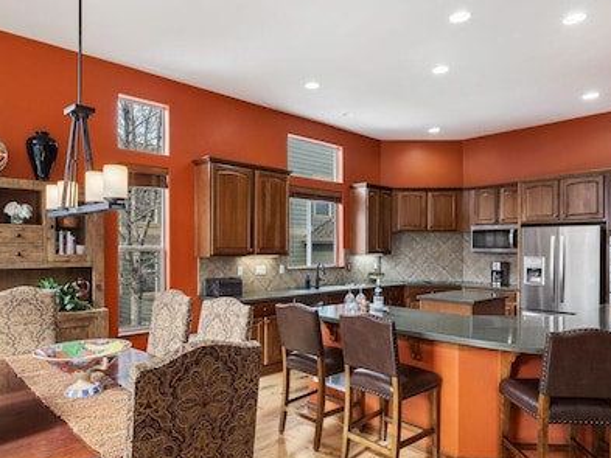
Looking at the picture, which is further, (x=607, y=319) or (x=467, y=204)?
(x=467, y=204)

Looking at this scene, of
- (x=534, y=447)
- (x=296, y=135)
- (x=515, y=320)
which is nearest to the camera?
(x=534, y=447)

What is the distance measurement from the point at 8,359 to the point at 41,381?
563mm

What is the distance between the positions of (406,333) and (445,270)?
4696 millimetres

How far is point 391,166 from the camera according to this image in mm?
7598

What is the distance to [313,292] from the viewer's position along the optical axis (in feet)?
18.3

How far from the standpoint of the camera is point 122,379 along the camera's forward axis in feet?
7.28

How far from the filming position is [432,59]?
4396mm

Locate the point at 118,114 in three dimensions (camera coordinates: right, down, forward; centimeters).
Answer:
(-183, -111, 443)

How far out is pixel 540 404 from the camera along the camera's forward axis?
92.9 inches

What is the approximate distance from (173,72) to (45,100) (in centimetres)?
124

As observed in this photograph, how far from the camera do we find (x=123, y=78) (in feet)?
14.5

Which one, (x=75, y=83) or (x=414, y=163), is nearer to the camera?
(x=75, y=83)

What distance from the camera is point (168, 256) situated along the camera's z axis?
464 centimetres

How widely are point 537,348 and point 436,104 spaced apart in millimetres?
3845

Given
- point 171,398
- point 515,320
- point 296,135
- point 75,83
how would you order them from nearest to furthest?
1. point 171,398
2. point 515,320
3. point 75,83
4. point 296,135

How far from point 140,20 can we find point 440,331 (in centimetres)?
320

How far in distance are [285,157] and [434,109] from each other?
1.98 meters

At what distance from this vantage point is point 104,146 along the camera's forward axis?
4247 mm

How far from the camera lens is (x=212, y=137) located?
5166 millimetres

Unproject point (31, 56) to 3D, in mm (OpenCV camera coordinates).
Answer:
(-2343, -1464, 3880)

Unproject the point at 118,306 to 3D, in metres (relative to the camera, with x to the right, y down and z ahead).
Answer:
(-1.82, 0.76, 4.29)

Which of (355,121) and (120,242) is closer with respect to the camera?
(120,242)
